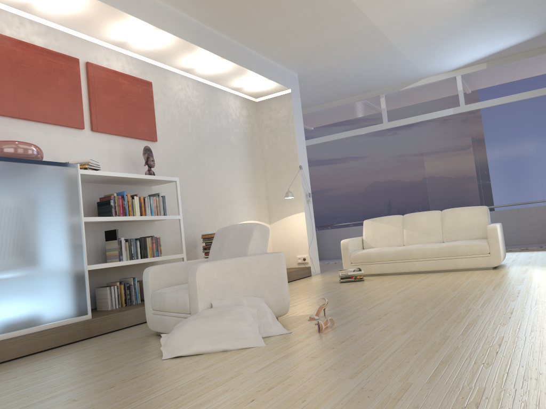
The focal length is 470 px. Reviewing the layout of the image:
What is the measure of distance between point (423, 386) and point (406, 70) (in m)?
7.87

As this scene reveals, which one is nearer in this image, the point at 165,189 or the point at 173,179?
the point at 173,179

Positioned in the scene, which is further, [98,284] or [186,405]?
[98,284]

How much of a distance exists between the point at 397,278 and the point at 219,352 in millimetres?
3768

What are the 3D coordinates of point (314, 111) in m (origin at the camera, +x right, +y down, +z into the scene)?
(0.94, -2.14, 10.79)

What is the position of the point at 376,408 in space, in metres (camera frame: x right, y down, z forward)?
(0.40, 0.79, 1.83)

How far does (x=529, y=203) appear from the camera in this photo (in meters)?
8.63

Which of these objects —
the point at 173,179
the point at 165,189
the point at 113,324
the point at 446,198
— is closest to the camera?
the point at 113,324

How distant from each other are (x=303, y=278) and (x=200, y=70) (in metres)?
3.60

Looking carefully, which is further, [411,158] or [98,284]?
[411,158]

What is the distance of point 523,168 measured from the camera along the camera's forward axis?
28.5ft

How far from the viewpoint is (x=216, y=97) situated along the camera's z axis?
748 cm

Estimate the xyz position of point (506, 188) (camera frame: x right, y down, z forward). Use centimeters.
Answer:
(435, -30, 882)

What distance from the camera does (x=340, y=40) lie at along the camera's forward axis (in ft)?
23.6

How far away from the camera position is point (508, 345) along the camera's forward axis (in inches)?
98.7

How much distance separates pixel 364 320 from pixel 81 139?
3.58 metres

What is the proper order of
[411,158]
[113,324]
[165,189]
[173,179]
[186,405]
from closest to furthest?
[186,405] < [113,324] < [173,179] < [165,189] < [411,158]

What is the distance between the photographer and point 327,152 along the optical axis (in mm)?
14867

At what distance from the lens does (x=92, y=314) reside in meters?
4.51

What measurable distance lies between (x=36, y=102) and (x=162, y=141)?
1799mm

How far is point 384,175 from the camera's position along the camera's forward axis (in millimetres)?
15115

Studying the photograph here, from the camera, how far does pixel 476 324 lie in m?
3.07

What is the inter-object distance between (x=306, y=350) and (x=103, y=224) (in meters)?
3.25
